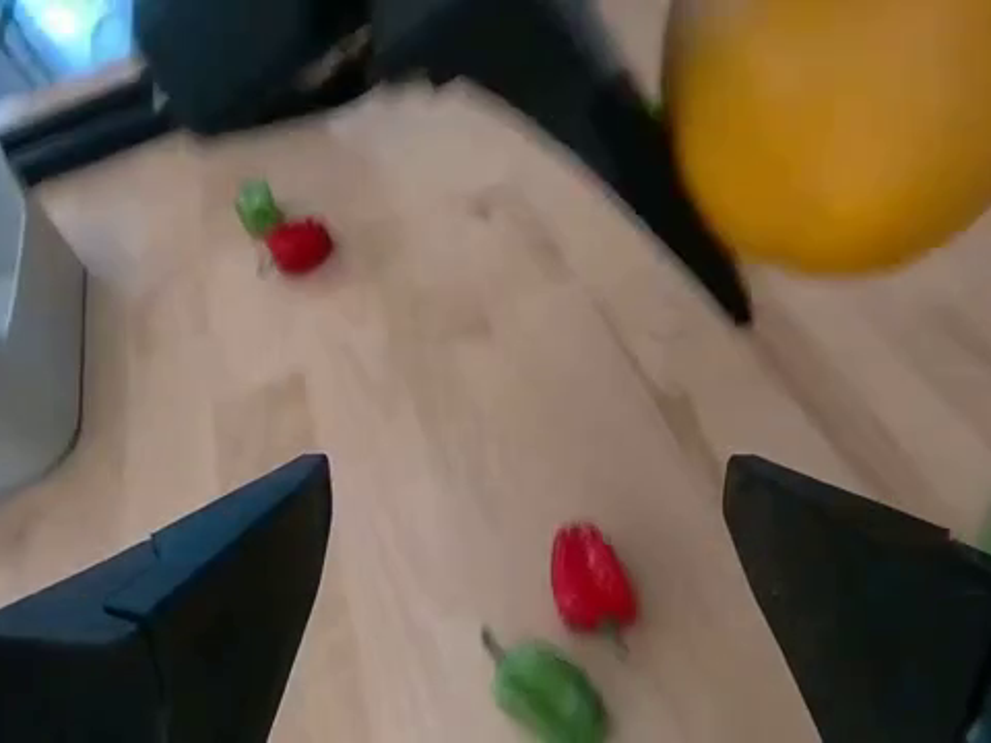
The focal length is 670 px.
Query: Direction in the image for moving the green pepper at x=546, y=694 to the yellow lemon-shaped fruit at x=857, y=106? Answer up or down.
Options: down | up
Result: up
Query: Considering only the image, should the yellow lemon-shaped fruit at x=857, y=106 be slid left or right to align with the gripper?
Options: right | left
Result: left
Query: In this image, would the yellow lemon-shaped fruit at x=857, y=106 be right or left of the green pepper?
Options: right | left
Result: right
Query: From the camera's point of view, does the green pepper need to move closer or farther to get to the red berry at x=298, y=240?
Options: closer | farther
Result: farther
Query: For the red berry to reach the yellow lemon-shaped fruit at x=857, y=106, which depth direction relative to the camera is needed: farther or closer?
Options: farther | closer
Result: closer
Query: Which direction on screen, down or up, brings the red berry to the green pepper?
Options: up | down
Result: down
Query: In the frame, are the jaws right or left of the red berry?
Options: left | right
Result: right
